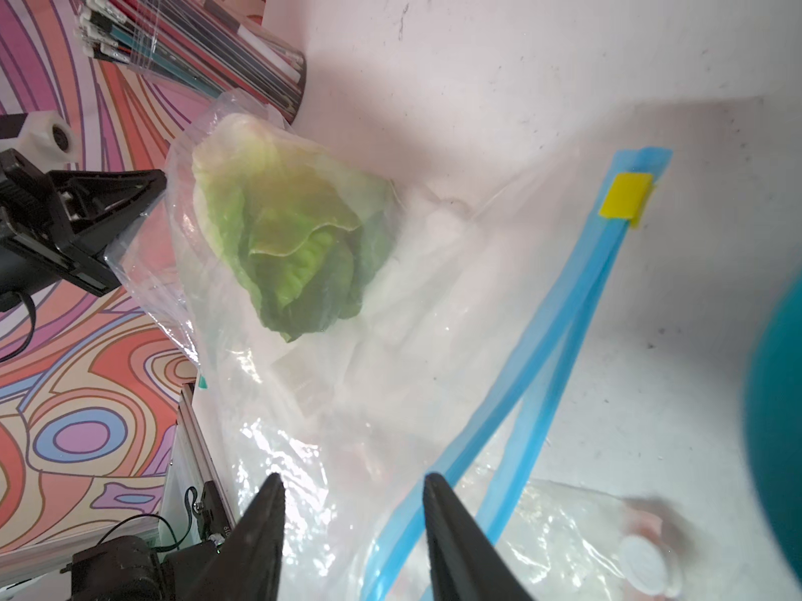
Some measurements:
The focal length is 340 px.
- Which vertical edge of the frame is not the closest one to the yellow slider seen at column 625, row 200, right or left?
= left
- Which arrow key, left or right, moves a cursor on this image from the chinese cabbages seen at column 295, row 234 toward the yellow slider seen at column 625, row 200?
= right
